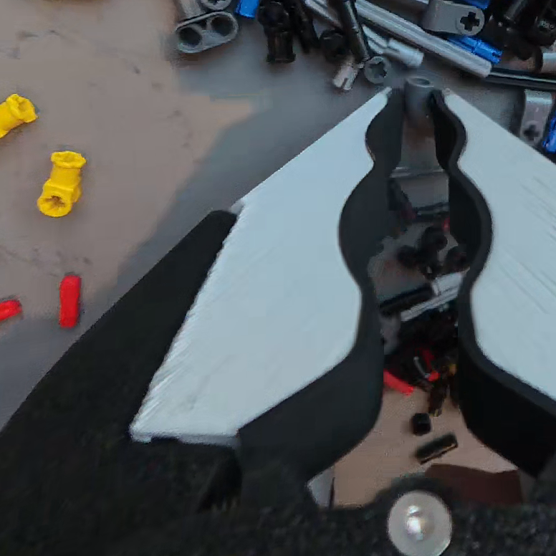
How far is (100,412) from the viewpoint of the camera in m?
0.076

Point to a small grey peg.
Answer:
(418, 94)

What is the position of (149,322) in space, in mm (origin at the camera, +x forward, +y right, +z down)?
(85, -15, 4)

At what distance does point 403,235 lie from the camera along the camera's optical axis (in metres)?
0.174

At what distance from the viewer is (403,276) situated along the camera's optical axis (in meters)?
0.185

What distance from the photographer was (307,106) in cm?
15.3

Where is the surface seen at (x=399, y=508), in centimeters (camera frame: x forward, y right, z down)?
(5.8, 1.2, 2.1)

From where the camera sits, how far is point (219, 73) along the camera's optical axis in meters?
0.149

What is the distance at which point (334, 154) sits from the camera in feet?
0.355

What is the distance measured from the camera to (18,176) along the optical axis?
0.556 feet

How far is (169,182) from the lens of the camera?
16.9 centimetres
